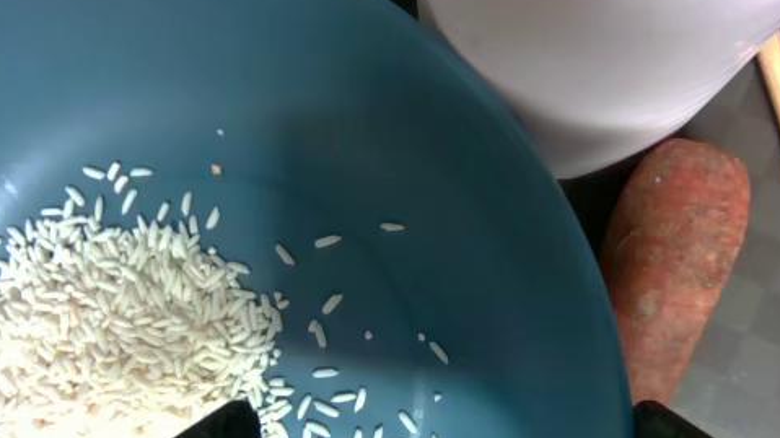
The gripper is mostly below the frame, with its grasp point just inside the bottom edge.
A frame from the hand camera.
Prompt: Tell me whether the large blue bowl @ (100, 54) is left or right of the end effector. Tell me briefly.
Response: Should be left.

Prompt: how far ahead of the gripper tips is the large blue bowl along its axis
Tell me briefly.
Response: It's 2.1 inches.

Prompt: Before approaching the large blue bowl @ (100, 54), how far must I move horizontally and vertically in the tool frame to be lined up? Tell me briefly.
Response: You'd move 2.9 inches left and 2.3 inches up.

